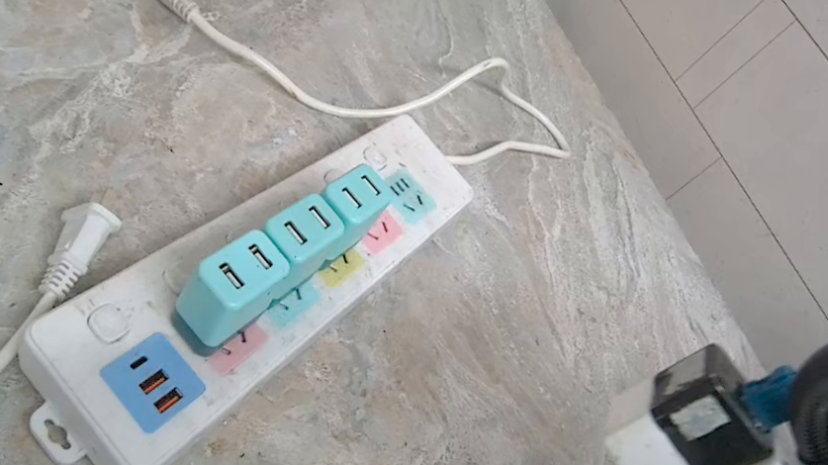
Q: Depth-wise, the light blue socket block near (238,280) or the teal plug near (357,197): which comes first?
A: The light blue socket block.
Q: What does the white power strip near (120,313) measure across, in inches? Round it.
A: 3 inches.
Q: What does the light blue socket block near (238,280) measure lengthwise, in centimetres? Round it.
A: 5 centimetres.
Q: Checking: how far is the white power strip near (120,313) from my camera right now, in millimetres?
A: 292 millimetres.
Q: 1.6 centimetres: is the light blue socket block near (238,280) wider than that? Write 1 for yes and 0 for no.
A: 1
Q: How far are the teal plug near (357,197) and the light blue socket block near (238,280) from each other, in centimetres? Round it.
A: 9 centimetres.
